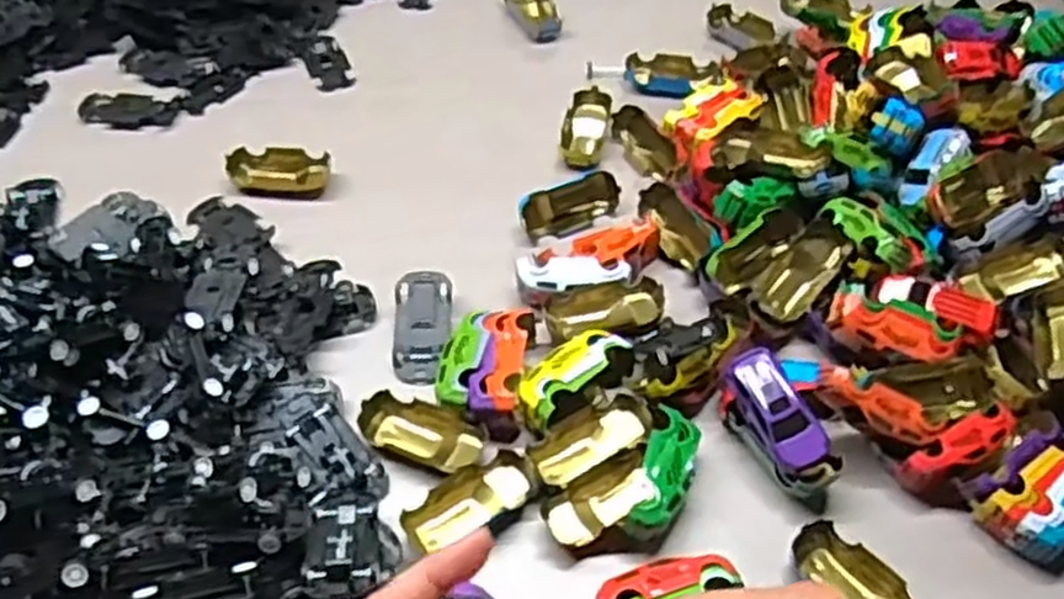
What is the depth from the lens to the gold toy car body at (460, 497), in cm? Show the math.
Edge pixels: (404, 532), (530, 465)
Physical size parallel to the image plane ≈ 6.7 cm
Apparent size = √((530 - 404)² + (532 - 465)²) = 143 px
Focal length ≈ 940 px
Depth = focal length · physical size / apparent size = 940 · 6.7 / 143 = 44.0 cm
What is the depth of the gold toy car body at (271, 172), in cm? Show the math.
Edge pixels: (225, 171), (331, 173)
Physical size parallel to the image plane ≈ 6.7 cm
Apparent size = √((331 - 225)² + (173 - 171)²) = 106 px
Depth = focal length · physical size / apparent size = 940 · 6.7 / 106 = 59.4 cm
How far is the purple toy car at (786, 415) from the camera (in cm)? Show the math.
Edge pixels: (730, 361), (821, 488)
Physical size parallel to the image plane ≈ 7.5 cm
Apparent size = √((821 - 730)² + (488 - 361)²) = 156 px
Depth = focal length · physical size / apparent size = 940 · 7.5 / 156 = 45.2 cm
